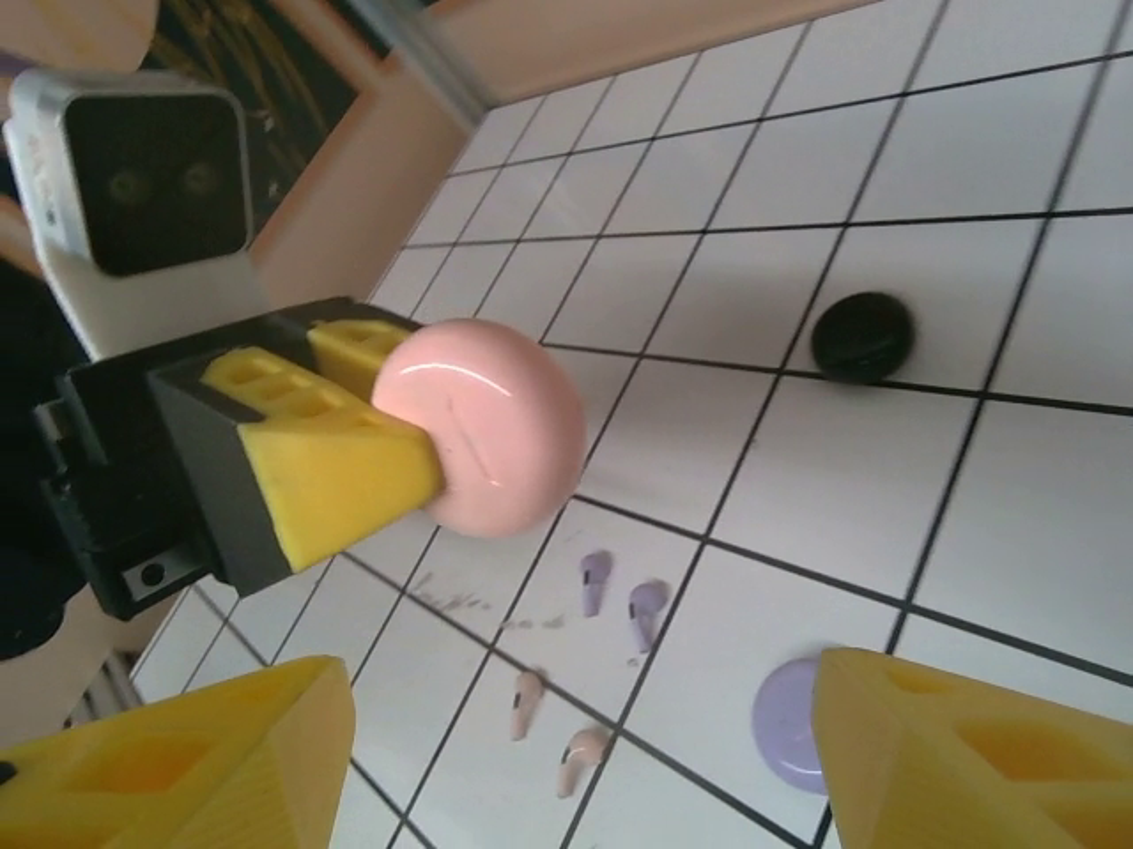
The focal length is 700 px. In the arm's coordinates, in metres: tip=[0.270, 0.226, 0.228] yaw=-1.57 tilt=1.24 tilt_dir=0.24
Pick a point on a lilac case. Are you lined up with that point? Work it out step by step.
Lilac case: pixel (793, 726)
Spot straight below the gripper: below the picture
Error right in the picture ~ -0.037 m
Error up in the picture ~ 0.050 m
Picture right, in the arm's axes = (cos(yaw), sin(yaw)) = (cos(-1.57), sin(-1.57)) = (0.001, -1.000)
Picture up, in the arm's axes = (-sin(yaw), cos(yaw)) = (1.000, 0.001)
Move = error right * picture right + error up * picture up = -0.037 * (0.001, -1.000) + 0.050 * (1.000, 0.001) = (0.050, 0.037) m
New position = tip + move = (0.270, 0.226) + (0.050, 0.037) = (0.320, 0.263) m
Length of the move = sqrt(0.050**2 + 0.037**2) = 0.062 m
Lined up (within 0.02 m)? 0.062 >= 0.02, so no
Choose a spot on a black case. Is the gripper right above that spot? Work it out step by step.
Black case: pixel (863, 335)
Spot straight below the gripper: below the picture
Error right in the picture ~ 0.038 m
Error up in the picture ~ 0.215 m
Picture right, in the arm's axes = (cos(yaw), sin(yaw)) = (cos(-1.57), sin(-1.57)) = (0.001, -1.000)
Picture up, in the arm's axes = (-sin(yaw), cos(yaw)) = (1.000, 0.001)
Move = error right * picture right + error up * picture up = 0.038 * (0.001, -1.000) + 0.215 * (1.000, 0.001) = (0.215, -0.038) m
New position = tip + move = (0.270, 0.226) + (0.215, -0.038) = (0.485, 0.188) m
Length of the move = sqrt(0.215**2 + (-0.038)**2) = 0.218 m
Lined up (within 0.02 m)? 0.218 >= 0.02, so no
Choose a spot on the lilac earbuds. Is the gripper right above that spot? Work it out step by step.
Lilac earbuds: pixel (595, 577)
Spot straight below the gripper: below the picture
Error right in the picture ~ -0.129 m
Error up in the picture ~ 0.147 m
Picture right, in the arm's axes = (cos(yaw), sin(yaw)) = (cos(-1.57), sin(-1.57)) = (0.001, -1.000)
Picture up, in the arm's axes = (-sin(yaw), cos(yaw)) = (1.000, 0.001)
Move = error right * picture right + error up * picture up = -0.129 * (0.001, -1.000) + 0.147 * (1.000, 0.001) = (0.147, 0.129) m
New position = tip + move = (0.270, 0.226) + (0.147, 0.129) = (0.417, 0.355) m
Length of the move = sqrt(0.147**2 + 0.129**2) = 0.196 m
Lined up (within 0.02 m)? 0.196 >= 0.02, so no
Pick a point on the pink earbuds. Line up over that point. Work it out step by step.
Pink earbuds: pixel (526, 701)
Spot straight below the gripper: below the picture
Error right in the picture ~ -0.177 m
Error up in the picture ~ 0.093 m
Picture right, in the arm's axes = (cos(yaw), sin(yaw)) = (cos(-1.57), sin(-1.57)) = (0.001, -1.000)
Picture up, in the arm's axes = (-sin(yaw), cos(yaw)) = (1.000, 0.001)
Move = error right * picture right + error up * picture up = -0.177 * (0.001, -1.000) + 0.093 * (1.000, 0.001) = (0.093, 0.177) m
New position = tip + move = (0.270, 0.226) + (0.093, 0.177) = (0.363, 0.403) m
Length of the move = sqrt(0.093**2 + 0.177**2) = 0.200 m
Lined up before moving (within 0.02 m)? 0.200 >= 0.02, so no
